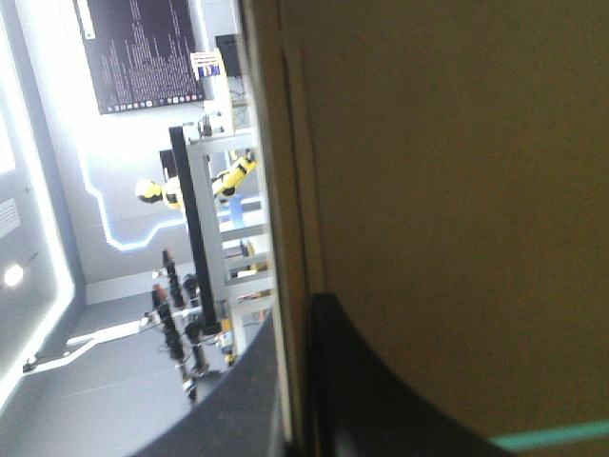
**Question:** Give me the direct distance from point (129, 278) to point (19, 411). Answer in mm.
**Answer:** 1652 millimetres

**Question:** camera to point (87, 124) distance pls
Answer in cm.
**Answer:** 442.2 centimetres

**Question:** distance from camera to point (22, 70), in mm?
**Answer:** 3996 millimetres

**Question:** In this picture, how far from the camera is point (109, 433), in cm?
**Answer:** 316.0 centimetres

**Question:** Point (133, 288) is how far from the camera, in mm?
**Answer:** 4864 millimetres

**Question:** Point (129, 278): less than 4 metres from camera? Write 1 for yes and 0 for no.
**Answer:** 0

